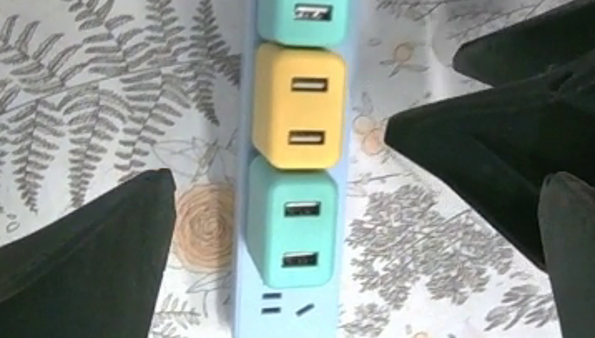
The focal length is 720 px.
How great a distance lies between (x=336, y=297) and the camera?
12.16 inches

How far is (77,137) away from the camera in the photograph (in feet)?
0.98

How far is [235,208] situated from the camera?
30.9cm

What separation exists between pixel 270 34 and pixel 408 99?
106 mm

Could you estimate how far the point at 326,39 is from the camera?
0.23 metres

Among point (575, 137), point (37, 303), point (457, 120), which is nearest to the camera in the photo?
point (37, 303)

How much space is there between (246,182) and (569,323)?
0.572ft

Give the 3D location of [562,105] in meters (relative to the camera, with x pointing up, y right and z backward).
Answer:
(0.019, 0.079, -0.206)

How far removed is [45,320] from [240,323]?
0.21 metres

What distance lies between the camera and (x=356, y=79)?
1.034 ft

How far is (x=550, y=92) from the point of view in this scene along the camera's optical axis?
20.5 centimetres

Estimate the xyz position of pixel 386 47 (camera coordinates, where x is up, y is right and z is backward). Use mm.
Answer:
(54, 40, -315)

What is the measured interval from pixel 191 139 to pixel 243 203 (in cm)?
3.9

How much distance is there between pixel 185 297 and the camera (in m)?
0.33

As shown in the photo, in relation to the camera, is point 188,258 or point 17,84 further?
point 188,258

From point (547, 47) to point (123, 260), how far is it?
0.20 metres

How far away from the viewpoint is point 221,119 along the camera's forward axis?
1.014ft

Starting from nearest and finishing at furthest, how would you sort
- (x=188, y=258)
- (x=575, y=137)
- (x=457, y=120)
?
1. (x=575, y=137)
2. (x=457, y=120)
3. (x=188, y=258)

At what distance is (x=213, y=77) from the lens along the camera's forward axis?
0.997ft

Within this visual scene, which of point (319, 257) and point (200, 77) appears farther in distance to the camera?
point (200, 77)

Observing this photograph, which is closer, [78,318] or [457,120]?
[78,318]

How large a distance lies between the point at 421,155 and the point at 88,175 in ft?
0.46

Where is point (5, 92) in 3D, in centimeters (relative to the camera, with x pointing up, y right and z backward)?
(3.1, -11.4, -29.0)
